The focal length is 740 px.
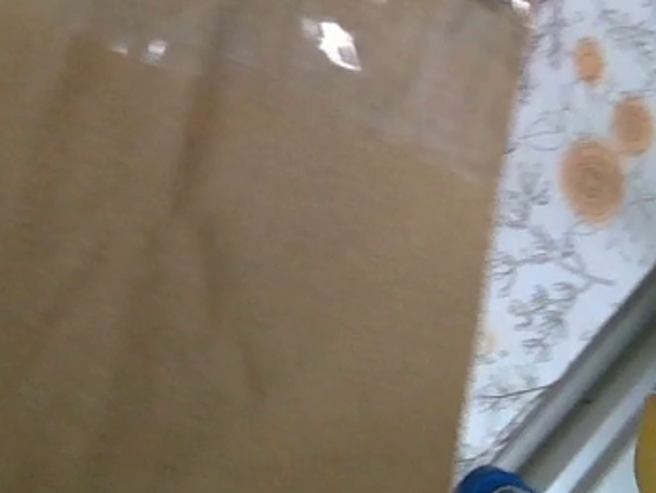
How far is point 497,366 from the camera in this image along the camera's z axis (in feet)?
1.016

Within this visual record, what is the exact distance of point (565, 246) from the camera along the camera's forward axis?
333 millimetres

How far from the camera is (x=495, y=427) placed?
1.009ft

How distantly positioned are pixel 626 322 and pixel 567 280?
0.040 metres

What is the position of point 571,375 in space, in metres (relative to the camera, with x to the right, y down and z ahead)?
(0.102, 0.054, 0.331)

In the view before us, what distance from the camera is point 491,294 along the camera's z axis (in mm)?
310

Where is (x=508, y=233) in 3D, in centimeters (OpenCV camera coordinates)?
(7.4, -0.6, 31.7)

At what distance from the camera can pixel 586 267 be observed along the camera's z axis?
1.111 ft

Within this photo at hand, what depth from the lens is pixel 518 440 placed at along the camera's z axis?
12.34 inches

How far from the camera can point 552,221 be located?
0.330 metres

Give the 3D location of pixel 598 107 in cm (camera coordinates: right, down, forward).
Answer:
(12.4, -6.5, 34.9)

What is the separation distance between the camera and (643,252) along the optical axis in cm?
35.9

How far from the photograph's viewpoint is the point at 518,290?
318mm

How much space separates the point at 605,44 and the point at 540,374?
0.157 metres
